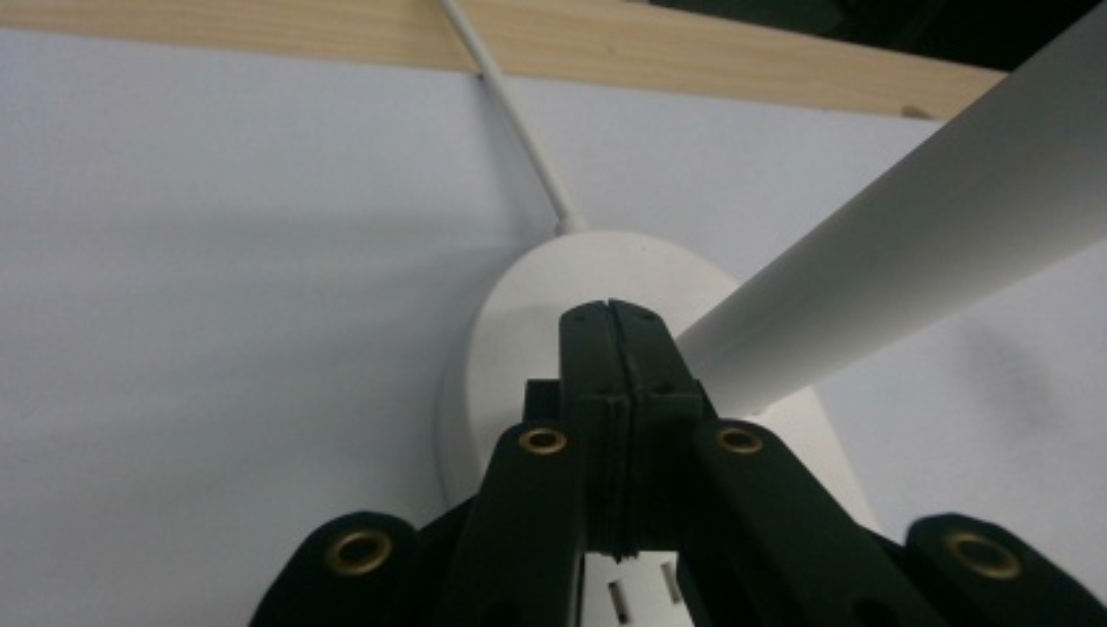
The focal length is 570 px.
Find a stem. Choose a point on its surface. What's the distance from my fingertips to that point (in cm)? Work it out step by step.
Where the fingertips would meet: at (602, 351), depth ≈ 11.4 cm
Stem: at (917, 249), depth ≈ 7.3 cm
Ahead = object depth - fingertip depth = 7.3 - 11.4 = -4.1 cm
Right of the fingertips ≈ 3.8 cm
Down from the fingertips ≈ -1.6 cm
Total distance = √(ahead² + right² + down²) = √((-4.1)² + 3.8² + (-1.6)²) = 5.8 cm
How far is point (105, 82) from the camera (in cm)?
15.2
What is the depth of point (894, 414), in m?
0.210
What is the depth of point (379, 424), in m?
0.138
